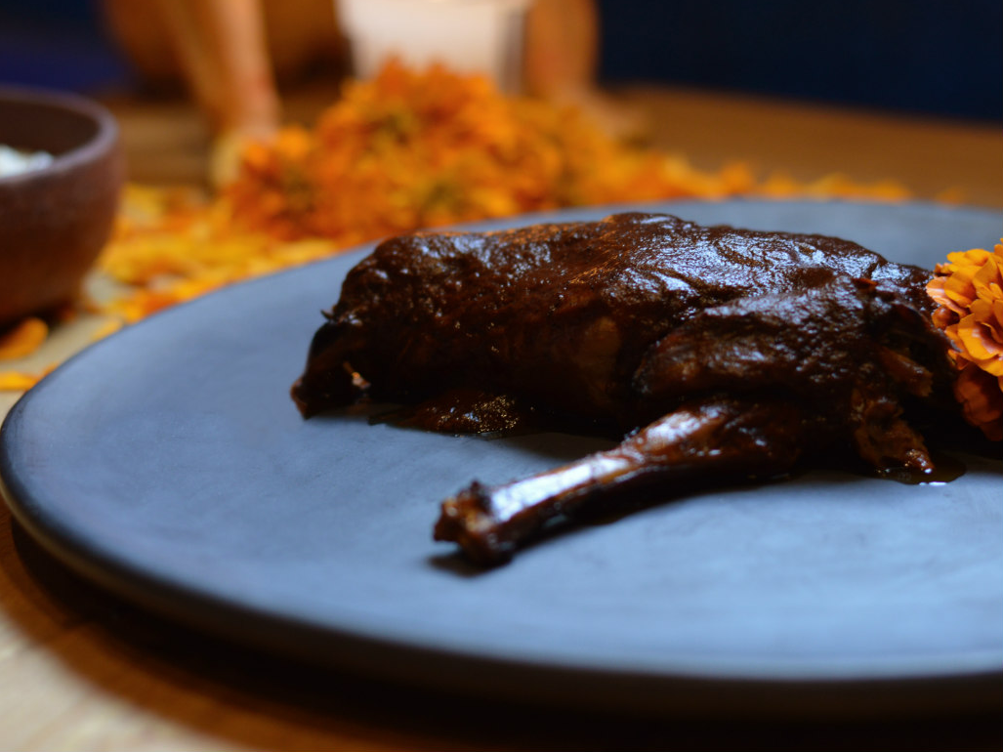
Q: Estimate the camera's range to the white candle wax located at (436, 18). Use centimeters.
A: approx. 68.4 centimetres
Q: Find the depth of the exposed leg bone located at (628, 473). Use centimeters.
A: approx. 34.3 centimetres
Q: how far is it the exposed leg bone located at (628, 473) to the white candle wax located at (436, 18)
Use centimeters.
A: approx. 37.5 centimetres
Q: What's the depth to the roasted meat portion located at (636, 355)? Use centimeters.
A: approx. 36.9 centimetres
